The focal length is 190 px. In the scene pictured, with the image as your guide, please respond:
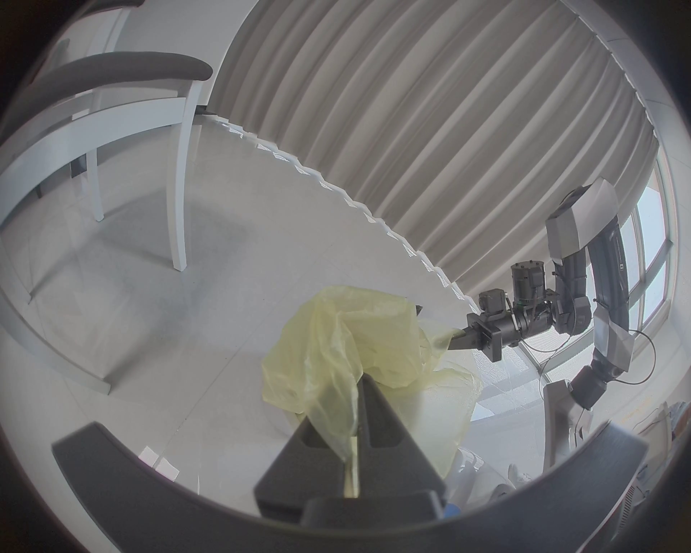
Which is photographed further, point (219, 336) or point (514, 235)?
point (514, 235)

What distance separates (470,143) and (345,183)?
88.6 centimetres

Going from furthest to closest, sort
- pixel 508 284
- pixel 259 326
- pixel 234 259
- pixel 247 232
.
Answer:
pixel 508 284, pixel 247 232, pixel 234 259, pixel 259 326

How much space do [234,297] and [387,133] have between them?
49.21 inches

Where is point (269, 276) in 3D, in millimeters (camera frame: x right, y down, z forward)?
(-231, -4, 539)

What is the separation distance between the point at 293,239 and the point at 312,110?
107.7 centimetres

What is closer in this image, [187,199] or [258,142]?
[187,199]

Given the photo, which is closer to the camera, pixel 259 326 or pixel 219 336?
pixel 219 336

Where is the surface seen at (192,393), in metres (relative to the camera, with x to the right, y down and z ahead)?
(-0.292, 0.221, 0.257)

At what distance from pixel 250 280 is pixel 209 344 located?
8.24 inches

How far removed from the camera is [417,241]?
130.7cm

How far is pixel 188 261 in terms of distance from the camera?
0.413 m

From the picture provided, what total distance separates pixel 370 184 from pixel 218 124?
1464mm

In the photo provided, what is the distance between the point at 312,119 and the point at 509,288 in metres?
1.968

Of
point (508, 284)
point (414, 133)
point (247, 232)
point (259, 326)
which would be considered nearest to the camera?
point (259, 326)

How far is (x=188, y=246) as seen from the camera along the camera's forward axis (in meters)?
0.437

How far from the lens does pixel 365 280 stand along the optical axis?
2.580ft

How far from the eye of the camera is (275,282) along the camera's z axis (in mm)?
537

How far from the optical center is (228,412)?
27.4cm

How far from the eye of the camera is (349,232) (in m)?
0.984

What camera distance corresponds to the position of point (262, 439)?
0.893 feet

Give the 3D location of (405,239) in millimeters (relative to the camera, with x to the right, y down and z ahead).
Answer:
(454, -286, 1364)

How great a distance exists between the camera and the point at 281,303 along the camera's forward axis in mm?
506
